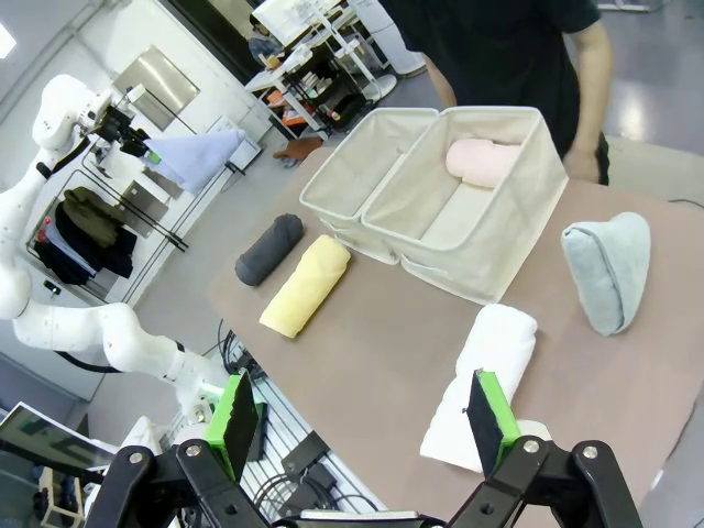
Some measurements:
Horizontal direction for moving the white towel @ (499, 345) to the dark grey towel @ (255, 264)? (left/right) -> Left
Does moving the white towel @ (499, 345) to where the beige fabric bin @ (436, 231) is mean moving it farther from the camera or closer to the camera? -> Farther
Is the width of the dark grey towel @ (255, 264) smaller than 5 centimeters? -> No
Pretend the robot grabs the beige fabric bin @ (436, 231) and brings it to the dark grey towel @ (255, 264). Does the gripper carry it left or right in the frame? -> Left
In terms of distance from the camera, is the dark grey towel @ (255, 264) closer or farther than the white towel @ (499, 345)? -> Farther
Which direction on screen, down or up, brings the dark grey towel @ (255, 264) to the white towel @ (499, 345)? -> Down
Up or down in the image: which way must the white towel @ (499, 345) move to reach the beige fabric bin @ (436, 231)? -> Up
